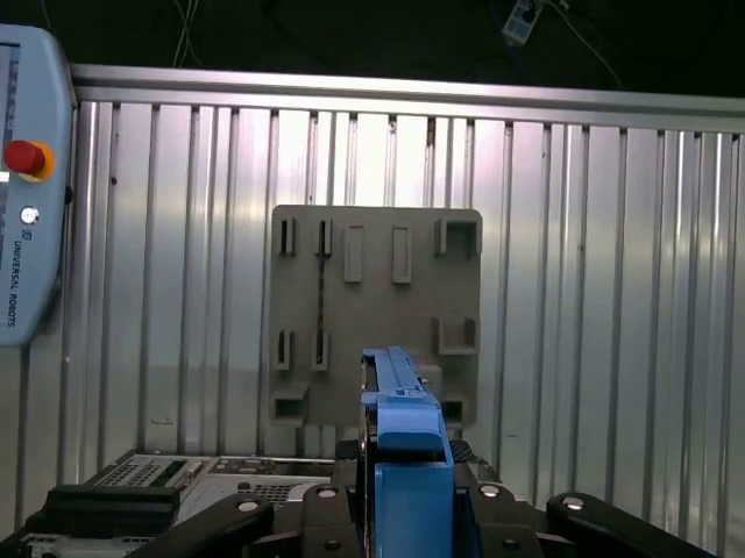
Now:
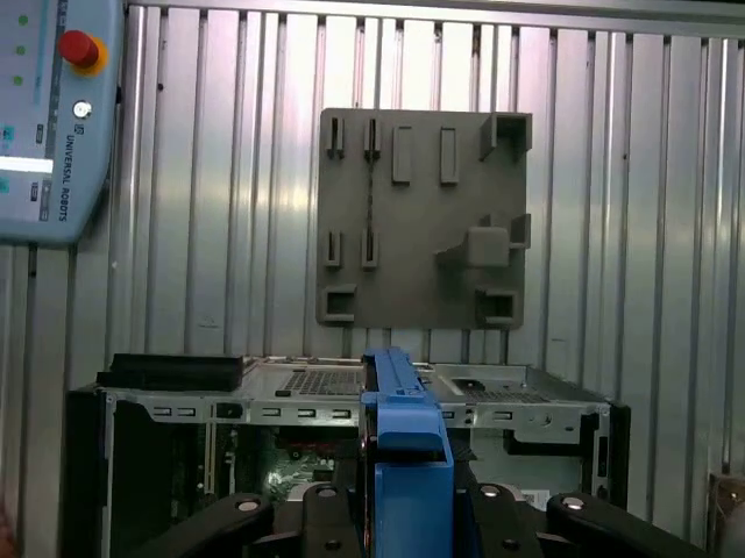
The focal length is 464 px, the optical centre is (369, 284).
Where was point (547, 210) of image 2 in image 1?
[502, 305]
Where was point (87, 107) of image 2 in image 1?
[35, 212]
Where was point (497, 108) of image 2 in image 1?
[452, 202]
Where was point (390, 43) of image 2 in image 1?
[344, 137]
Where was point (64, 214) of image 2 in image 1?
[13, 319]
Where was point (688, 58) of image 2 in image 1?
[645, 150]
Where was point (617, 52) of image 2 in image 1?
[573, 145]
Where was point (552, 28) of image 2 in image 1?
[507, 120]
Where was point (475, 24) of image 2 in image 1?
[430, 117]
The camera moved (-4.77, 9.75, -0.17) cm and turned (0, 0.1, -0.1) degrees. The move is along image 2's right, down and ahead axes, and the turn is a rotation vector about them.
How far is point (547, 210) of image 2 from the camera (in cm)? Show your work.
Match in image 1: (502, 305)
Lens distortion: small
With the camera's turn undone = (502, 305) rotated by (0, -0.1, 0.1) degrees = (501, 305)
Disparity in y = 305 − 210 = 95 px
Pixels from centre = 305 − 284 = 21 px
Depth = (focal length × move down − pixels from centre × move ahead) / disparity = (464 × 9.75 − 21 × (-0.17)) / 95 = (4524 − (-3.57)) / 95 = 4527.57 / 95 = 47.7 cm
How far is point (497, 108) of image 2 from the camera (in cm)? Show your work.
Match in image 1: (452, 202)
Lens distortion: small
With the camera's turn undone = (452, 202) rotated by (0, -0.1, 0.1) degrees = (451, 202)
Disparity in y = 202 − 108 = 94 px
Pixels from centre = 202 − 284 = -82 px
Depth = (focal length × move down − pixels from centre × move ahead) / disparity = (464 × 9.75 − (-82) × (-0.17)) / 94 = (4524 − 13.94) / 94 = 4510.06 / 94 = 48.0 cm
